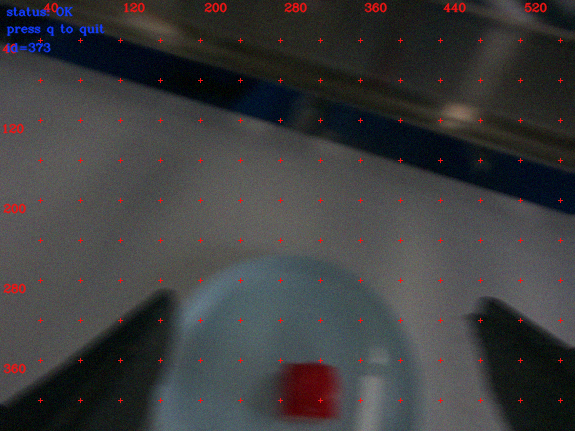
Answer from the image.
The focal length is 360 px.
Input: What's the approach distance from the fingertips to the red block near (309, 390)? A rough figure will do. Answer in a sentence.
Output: The approach-axis offset between the TCP and the red block near (309, 390) is 0.05 metres.
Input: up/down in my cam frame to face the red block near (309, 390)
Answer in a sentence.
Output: In my own camera frame, to point at the red block near (309, 390) I have to go down.
